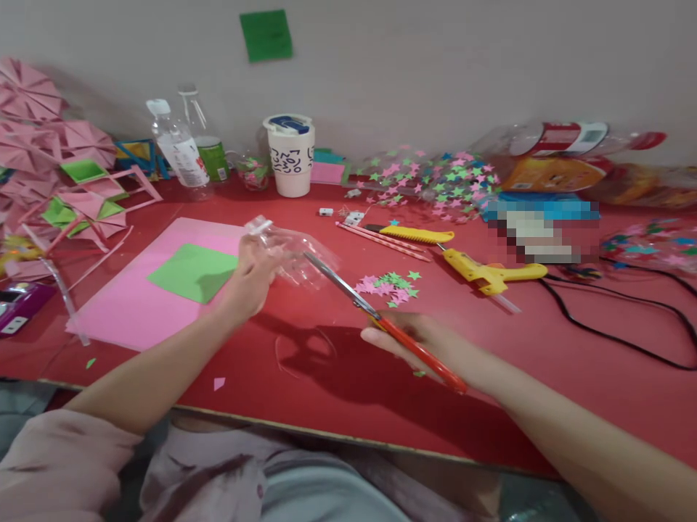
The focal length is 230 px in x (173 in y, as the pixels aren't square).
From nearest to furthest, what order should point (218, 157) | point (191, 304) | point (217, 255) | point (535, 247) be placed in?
point (191, 304), point (217, 255), point (218, 157), point (535, 247)

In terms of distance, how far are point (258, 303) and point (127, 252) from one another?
0.320m

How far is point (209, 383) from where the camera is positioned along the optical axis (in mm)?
241

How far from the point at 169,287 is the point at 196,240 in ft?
0.412

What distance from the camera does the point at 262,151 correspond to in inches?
18.64

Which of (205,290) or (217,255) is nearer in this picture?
(205,290)

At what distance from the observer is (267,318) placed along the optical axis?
30.5 centimetres

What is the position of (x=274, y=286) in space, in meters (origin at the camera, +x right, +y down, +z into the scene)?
(-0.117, 0.053, 0.348)

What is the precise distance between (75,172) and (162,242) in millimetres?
210

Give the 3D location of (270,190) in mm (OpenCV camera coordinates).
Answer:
(-181, -220, 509)

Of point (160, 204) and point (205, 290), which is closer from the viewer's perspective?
point (205, 290)

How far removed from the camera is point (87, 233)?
307 mm

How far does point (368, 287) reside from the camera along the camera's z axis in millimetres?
368

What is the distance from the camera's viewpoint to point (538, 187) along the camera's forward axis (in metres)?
0.545

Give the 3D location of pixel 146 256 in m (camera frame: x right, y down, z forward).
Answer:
(-0.354, -0.011, 0.331)

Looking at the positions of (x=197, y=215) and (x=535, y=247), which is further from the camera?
(x=535, y=247)

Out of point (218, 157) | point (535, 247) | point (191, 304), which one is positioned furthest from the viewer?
point (535, 247)

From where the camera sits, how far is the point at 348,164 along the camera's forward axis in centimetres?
52.9

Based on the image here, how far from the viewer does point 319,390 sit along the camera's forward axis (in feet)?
0.866

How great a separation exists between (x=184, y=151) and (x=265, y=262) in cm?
34.4

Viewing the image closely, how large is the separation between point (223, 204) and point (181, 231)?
4.93 inches

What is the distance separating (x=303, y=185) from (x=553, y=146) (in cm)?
41.5

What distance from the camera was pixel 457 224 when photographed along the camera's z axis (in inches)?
19.71
